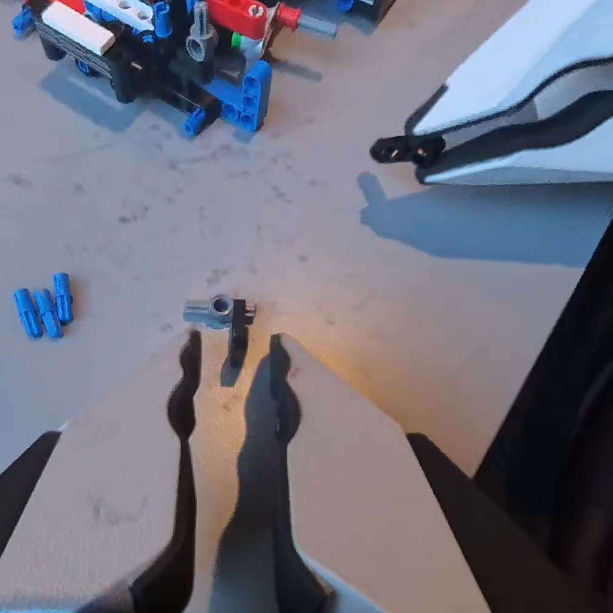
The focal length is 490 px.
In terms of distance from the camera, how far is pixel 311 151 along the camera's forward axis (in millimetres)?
200

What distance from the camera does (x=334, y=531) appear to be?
2.82 inches

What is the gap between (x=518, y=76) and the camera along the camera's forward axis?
0.499 ft

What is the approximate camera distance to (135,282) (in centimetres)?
16.3

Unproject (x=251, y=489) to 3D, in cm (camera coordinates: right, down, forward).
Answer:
(-1.8, 5.7, 14.2)

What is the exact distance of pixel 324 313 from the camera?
0.172m

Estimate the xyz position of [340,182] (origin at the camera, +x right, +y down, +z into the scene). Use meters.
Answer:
(0.009, -0.043, 0.196)

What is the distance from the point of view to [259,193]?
0.615 ft

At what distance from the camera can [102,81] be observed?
0.195 metres

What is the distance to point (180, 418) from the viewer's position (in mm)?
99

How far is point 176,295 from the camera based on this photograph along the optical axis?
0.538ft
